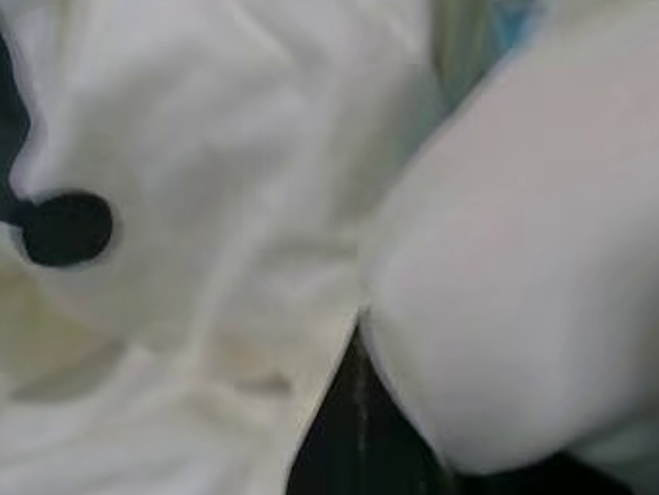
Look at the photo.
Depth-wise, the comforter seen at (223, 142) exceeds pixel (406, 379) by 2.3 centimeters.
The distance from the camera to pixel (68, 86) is 9.3 centimeters.
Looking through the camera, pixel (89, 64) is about 9.2 centimeters away.
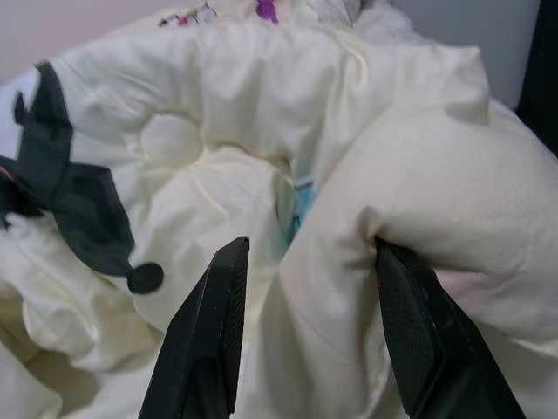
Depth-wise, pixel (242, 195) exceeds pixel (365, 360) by 6.1 centimeters.
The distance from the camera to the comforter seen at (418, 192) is 9.3 centimeters.
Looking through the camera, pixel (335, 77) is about 14.5 centimeters away.
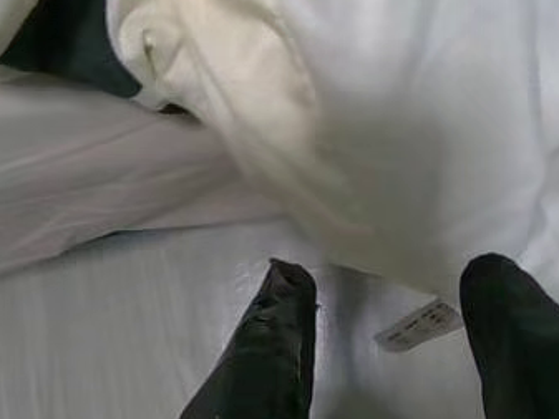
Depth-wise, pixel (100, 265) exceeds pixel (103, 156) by 37.2 centimeters.
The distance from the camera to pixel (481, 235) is 16.4 centimeters.
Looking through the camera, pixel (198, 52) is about 18.0 centimeters away.
